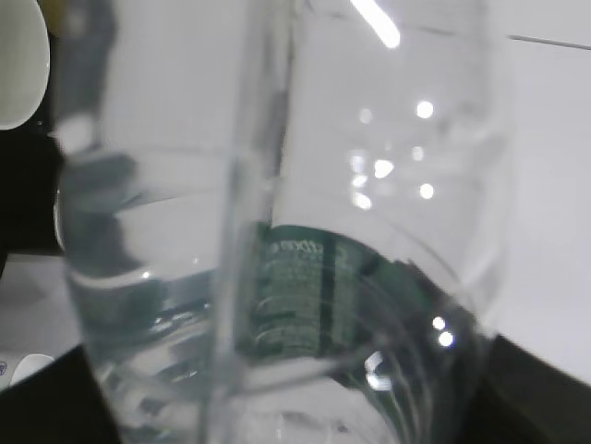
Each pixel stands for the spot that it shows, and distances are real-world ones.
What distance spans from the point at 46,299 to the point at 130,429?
0.354 meters

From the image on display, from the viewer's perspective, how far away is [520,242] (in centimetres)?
39.7

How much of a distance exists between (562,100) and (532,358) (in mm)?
400

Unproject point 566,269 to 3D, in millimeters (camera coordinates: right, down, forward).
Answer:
(233, 56, 396)

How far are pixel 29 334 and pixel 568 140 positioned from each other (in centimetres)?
47.9

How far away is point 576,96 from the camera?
0.402 m

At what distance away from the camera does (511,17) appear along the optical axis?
0.410 metres

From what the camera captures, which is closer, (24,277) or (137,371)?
(137,371)

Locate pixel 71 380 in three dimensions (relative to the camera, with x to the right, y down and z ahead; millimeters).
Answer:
(-35, 27, 71)

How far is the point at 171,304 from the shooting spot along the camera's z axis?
0.327 ft

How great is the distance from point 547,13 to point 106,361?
462 mm

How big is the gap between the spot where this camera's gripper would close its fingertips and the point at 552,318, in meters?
0.358

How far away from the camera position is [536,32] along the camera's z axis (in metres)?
0.409

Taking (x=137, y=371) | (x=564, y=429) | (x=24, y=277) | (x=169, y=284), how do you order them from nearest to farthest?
(x=564, y=429) → (x=137, y=371) → (x=169, y=284) → (x=24, y=277)

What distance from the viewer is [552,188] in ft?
1.306

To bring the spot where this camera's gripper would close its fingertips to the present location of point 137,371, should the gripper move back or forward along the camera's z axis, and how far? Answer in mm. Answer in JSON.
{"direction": "back", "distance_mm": 40}

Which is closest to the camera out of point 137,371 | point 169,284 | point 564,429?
point 564,429

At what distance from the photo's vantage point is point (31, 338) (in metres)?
0.366

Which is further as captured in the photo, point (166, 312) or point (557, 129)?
point (557, 129)

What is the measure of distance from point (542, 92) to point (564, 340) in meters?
0.216

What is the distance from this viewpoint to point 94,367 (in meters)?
0.075

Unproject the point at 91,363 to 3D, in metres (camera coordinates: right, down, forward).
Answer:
(-0.034, 0.026, 0.076)

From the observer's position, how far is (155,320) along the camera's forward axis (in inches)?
3.64

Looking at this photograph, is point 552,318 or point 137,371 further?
point 552,318

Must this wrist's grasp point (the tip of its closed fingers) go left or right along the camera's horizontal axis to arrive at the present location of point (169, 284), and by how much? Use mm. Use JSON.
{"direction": "left", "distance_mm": 29}

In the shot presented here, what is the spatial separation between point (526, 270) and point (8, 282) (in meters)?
0.422

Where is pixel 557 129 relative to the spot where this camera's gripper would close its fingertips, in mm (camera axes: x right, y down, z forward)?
(229, -92, 280)
